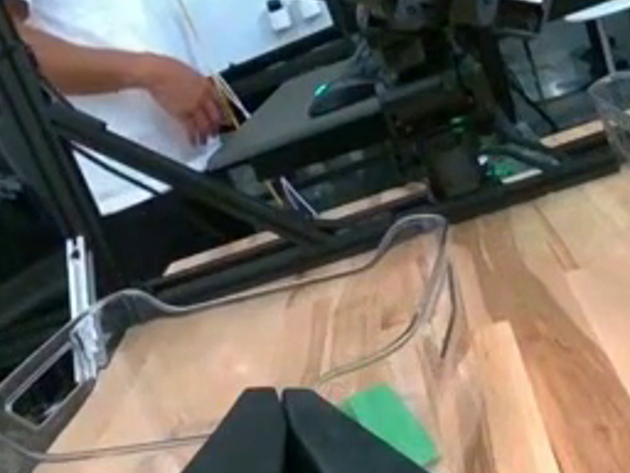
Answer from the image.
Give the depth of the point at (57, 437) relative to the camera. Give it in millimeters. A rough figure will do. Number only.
597
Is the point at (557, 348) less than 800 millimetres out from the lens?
yes
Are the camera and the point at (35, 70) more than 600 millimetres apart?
yes
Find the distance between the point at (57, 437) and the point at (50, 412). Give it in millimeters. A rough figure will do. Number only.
33
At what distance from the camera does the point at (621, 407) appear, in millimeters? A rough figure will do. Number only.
420
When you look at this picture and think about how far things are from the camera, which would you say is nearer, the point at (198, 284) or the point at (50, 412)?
point at (50, 412)
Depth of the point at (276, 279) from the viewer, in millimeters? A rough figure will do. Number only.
798
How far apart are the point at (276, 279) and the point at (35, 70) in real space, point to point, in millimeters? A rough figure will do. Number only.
309
